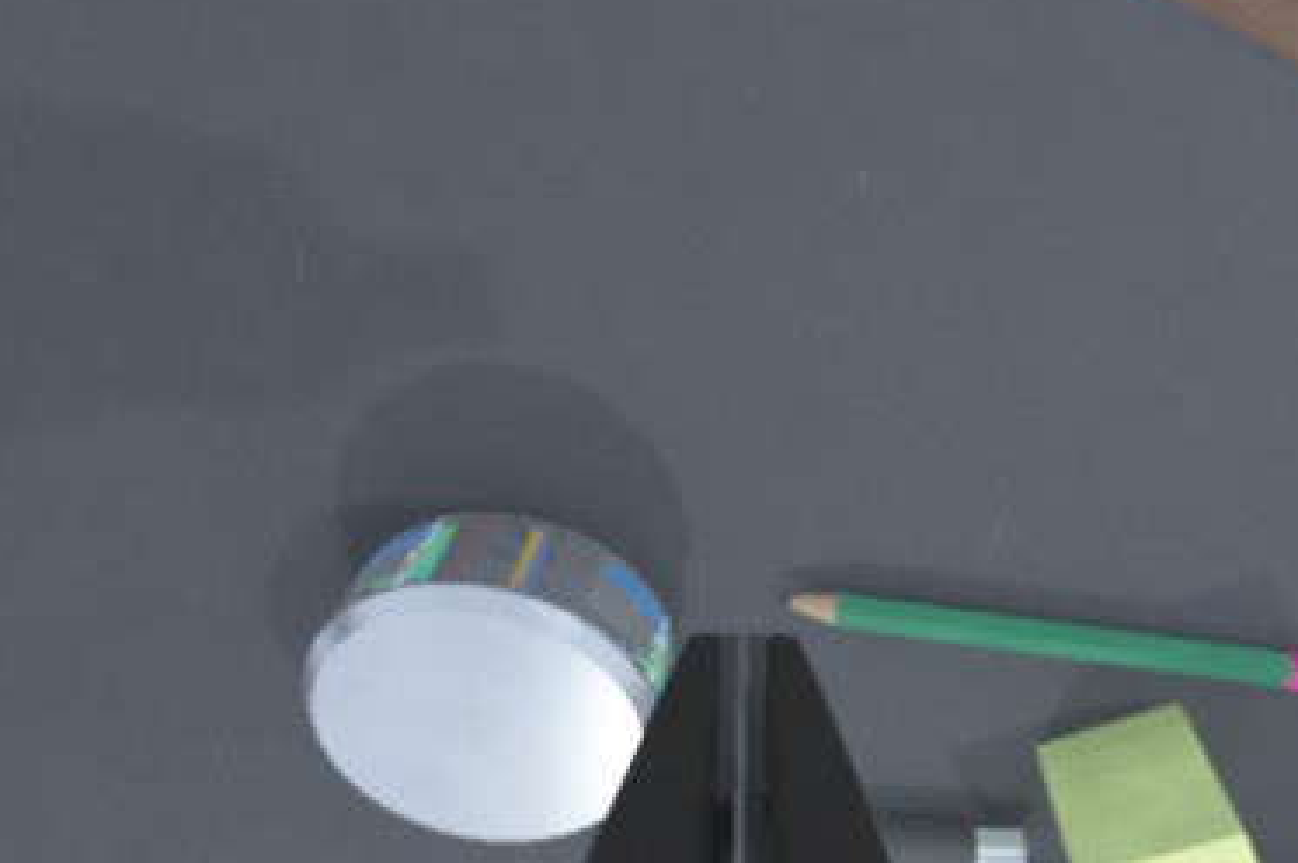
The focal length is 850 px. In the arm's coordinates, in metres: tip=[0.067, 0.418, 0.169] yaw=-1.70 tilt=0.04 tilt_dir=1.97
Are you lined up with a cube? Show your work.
Cube: pixel (1153, 836)
Spot straight below the gripper: (767, 338)
Error right in the picture ≈ 0.100 m
Error up in the picture ≈ -0.113 m
Picture right, in the arm's axes = (cos(yaw), sin(yaw)) = (cos(-1.70), sin(-1.70)) = (-0.129, -0.992)
Picture up, in the arm's axes = (-sin(yaw), cos(yaw)) = (0.992, -0.129)
Move = error right × picture right + error up × picture up = 0.100 × (-0.129, -0.992) + (-0.113) × (0.992, -0.129) = (-0.125, -0.085) m
New position = tip + move = (0.067, 0.418) + (-0.125, -0.085) = (-0.058, 0.333) m
Distance to move = √((-0.125)² + (-0.085)²) = 0.151 m
Lined up (within 0.02 m)? 0.151 ≥ 0.02, so no
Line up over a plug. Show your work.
Plug: pixel (951, 847)
Spot straight below the gripper: (767, 338)
Error right in the picture ≈ 0.060 m
Error up in the picture ≈ -0.155 m
Picture right, in the arm's axes = (cos(yaw), sin(yaw)) = (cos(-1.70), sin(-1.70)) = (-0.129, -0.992)
Picture up, in the arm's axes = (-sin(yaw), cos(yaw)) = (0.992, -0.129)
Move = error right × picture right + error up × picture up = 0.060 × (-0.129, -0.992) + (-0.155) × (0.992, -0.129) = (-0.162, -0.040) m
New position = tip + move = (0.067, 0.418) + (-0.162, -0.040) = (-0.095, 0.378) m
Distance to move = √((-0.162)² + (-0.040)²) = 0.167 m
Lined up before the move (within 0.02 m)? 0.167 ≥ 0.02, so no
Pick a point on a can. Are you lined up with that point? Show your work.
Can: pixel (488, 676)
Spot straight below the gripper: (767, 338)
Error right in the picture ≈ -0.059 m
Error up in the picture ≈ -0.069 m
Picture right, in the arm's axes = (cos(yaw), sin(yaw)) = (cos(-1.70), sin(-1.70)) = (-0.129, -0.992)
Picture up, in the arm's axes = (-sin(yaw), cos(yaw)) = (0.992, -0.129)
Move = error right × picture right + error up × picture up = -0.059 × (-0.129, -0.992) + (-0.069) × (0.992, -0.129) = (-0.061, 0.067) m
New position = tip + move = (0.067, 0.418) + (-0.061, 0.067) = (0.006, 0.485) m
Distance to move = √((-0.061)² + 0.067²) = 0.091 m
Lined up (within 0.02 m)? 0.091 ≥ 0.02, so no
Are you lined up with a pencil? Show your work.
Pencil: pixel (1073, 642)
Spot straight below the gripper: (767, 338)
Error right in the picture ≈ 0.080 m
Error up in the picture ≈ -0.075 m
Picture right, in the arm's axes = (cos(yaw), sin(yaw)) = (cos(-1.70), sin(-1.70)) = (-0.129, -0.992)
Picture up, in the arm's axes = (-sin(yaw), cos(yaw)) = (0.992, -0.129)
Move = error right × picture right + error up × picture up = 0.080 × (-0.129, -0.992) + (-0.075) × (0.992, -0.129) = (-0.085, -0.070) m
New position = tip + move = (0.067, 0.418) + (-0.085, -0.070) = (-0.018, 0.348) m
Distance to move = √((-0.085)² + (-0.070)²) = 0.110 m
Lined up (within 0.02 m)? 0.110 ≥ 0.02, so no
